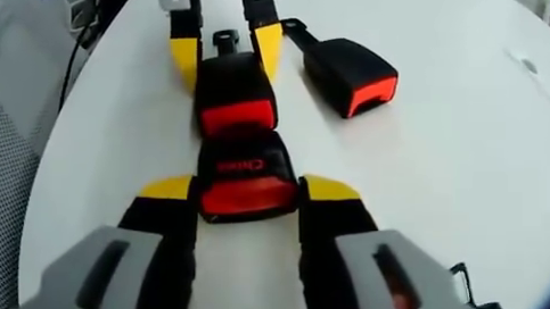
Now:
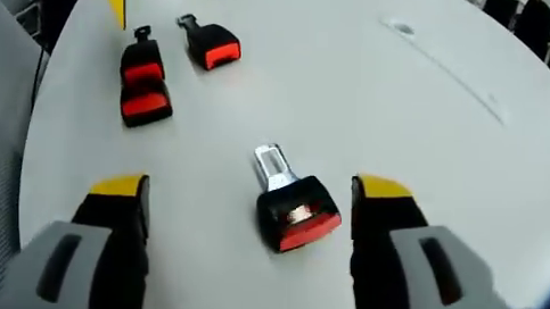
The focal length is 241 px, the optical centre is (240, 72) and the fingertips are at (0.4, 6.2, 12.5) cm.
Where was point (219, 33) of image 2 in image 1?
[364, 58]
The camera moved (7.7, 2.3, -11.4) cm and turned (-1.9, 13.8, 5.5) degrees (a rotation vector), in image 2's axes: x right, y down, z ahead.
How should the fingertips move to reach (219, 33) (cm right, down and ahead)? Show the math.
Same point in image 1: (364, 58)
Lens distortion: too large to triangulate
Estimated depth ~ 30.0 cm
Right of the camera = (x - centre x) * depth / focal length = (219 - 240) * 30.0 / 241 = -2.6 cm
Down from the camera = (y - centre y) * depth / focal length = (33 - 72) * 30.0 / 241 = -4.9 cm
From the fingertips = (right, down, depth) - fingertips = (-2.6, -4.9, 30.0) - (0.4, 6.2, 12.5) = (-3.0, -11.1, 17.5) cm
Between the fingers? no
